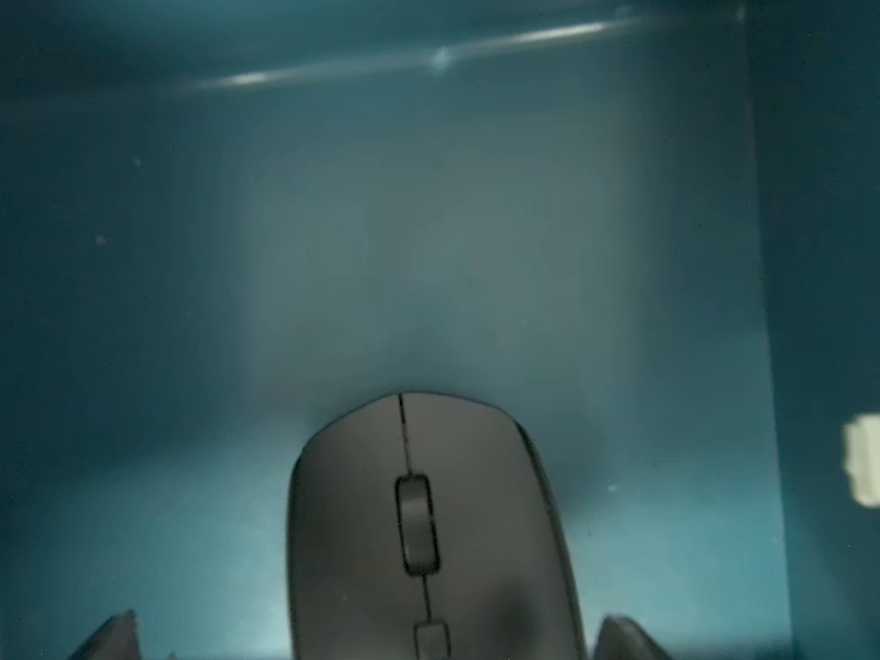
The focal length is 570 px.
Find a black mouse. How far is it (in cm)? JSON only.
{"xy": [436, 616], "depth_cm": 11.1}
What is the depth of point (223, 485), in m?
0.15
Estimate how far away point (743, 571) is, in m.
0.14
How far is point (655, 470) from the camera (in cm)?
13.9
